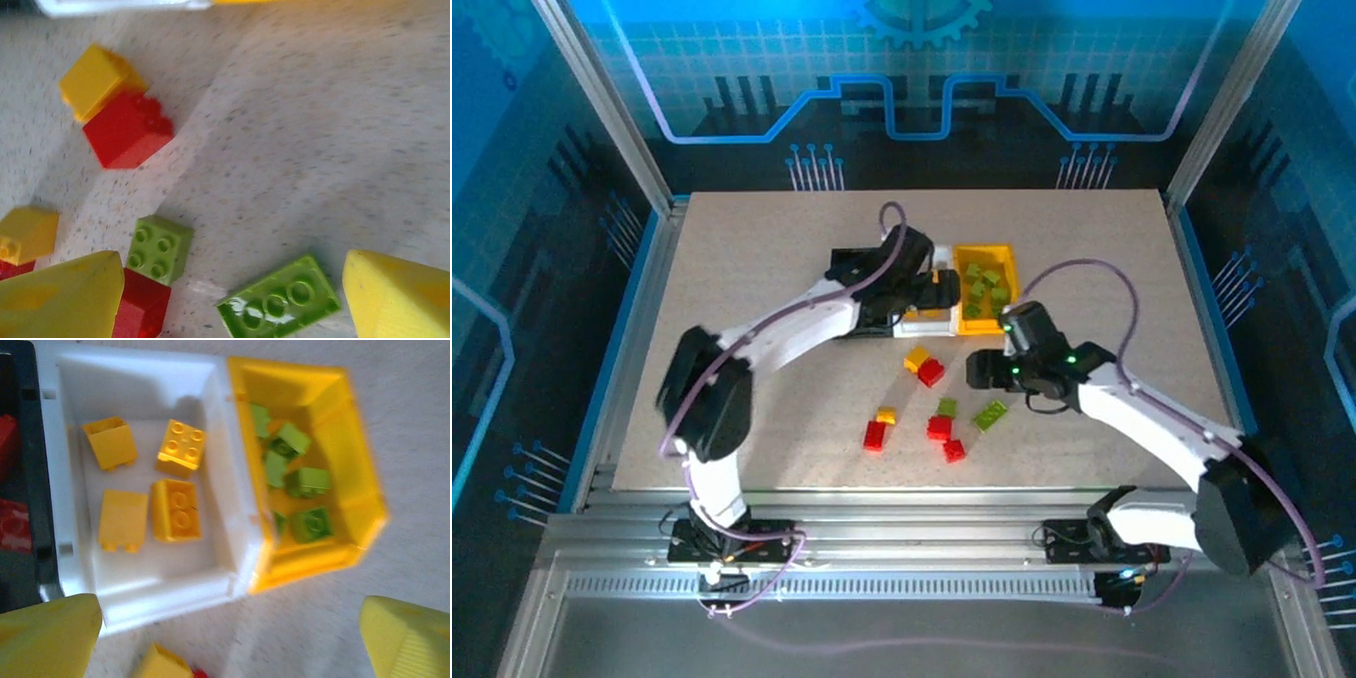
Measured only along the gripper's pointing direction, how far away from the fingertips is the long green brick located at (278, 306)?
about 4.7 cm
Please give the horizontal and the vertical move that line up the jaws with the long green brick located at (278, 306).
2.6 cm to the right and 8.1 cm down
